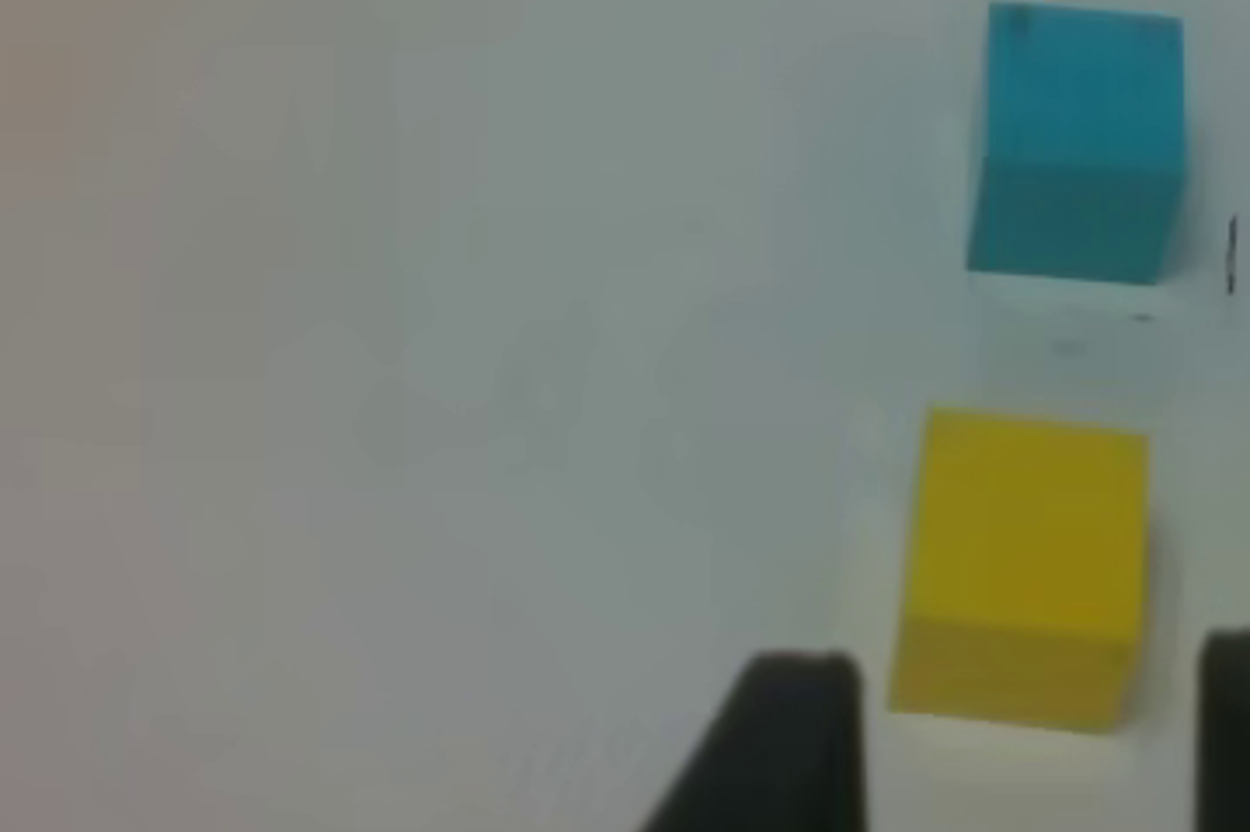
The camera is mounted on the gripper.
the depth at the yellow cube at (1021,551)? About 14.1 inches
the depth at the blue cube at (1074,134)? About 16.2 inches
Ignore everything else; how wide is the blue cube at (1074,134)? About 1.6 inches
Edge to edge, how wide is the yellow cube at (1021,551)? About 1.6 inches
